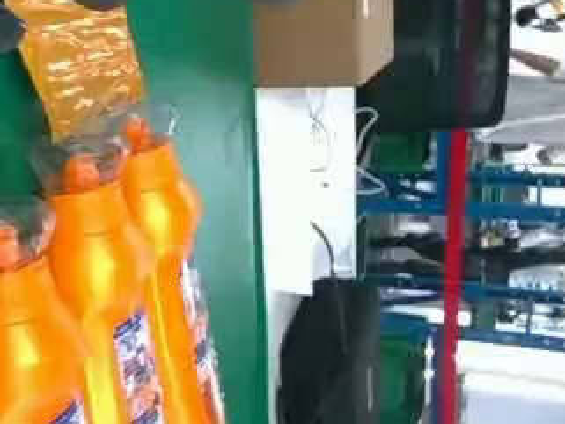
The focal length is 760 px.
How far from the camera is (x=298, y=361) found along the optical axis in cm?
99.0

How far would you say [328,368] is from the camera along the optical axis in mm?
991

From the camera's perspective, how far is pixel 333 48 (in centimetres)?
80.6

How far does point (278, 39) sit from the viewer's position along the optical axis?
808 mm

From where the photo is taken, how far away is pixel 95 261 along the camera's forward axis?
1.358 ft
